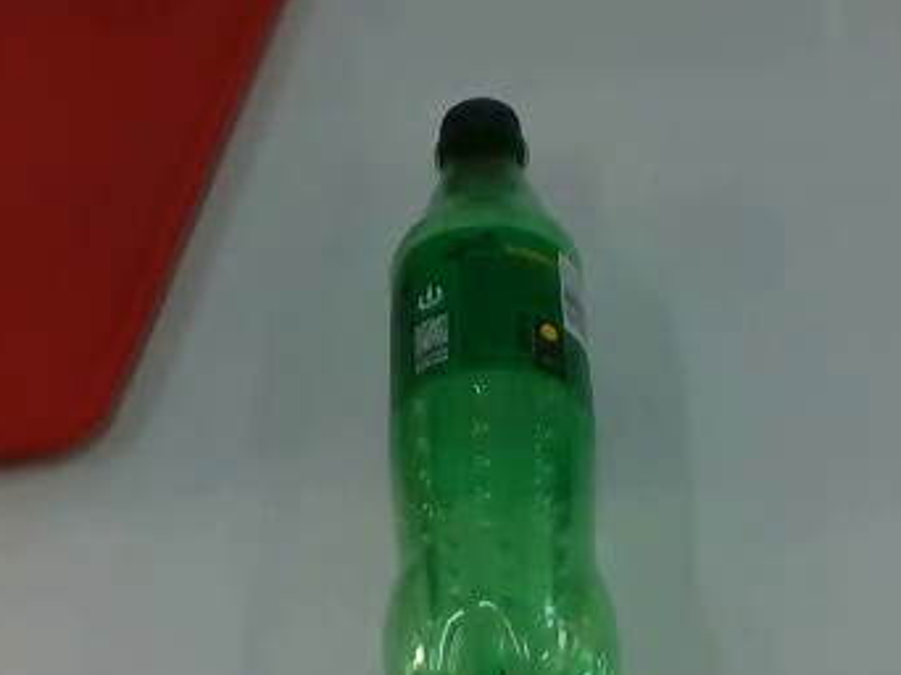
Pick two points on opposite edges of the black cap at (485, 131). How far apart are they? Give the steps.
Real span: about 2.7 cm
Edge pixels: (441, 131), (520, 131)
Span in pixels = 520 - 441 = 79 px
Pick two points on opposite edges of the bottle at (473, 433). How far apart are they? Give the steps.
Real span: about 5.7 cm
Edge pixels: (393, 433), (594, 433)
Span in pixels = 594 - 393 = 201 px
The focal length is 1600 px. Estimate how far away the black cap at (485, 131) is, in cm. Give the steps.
Depth = focal length * real span / span in pixels = 1600 * 2.7 / 79 = 54.7 cm
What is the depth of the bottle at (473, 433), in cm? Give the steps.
Depth = focal length * real span / span in pixels = 1600 * 5.7 / 201 = 45.4 cm
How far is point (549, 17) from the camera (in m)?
0.65
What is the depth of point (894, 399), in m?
0.51
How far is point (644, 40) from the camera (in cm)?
63.7
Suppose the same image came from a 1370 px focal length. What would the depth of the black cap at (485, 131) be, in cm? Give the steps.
Depth = focal length * real span / span in pixels = 1370 * 2.7 / 79 = 46.8 cm
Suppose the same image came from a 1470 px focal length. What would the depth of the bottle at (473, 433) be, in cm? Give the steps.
Depth = focal length * real span / span in pixels = 1470 * 5.7 / 201 = 41.7 cm
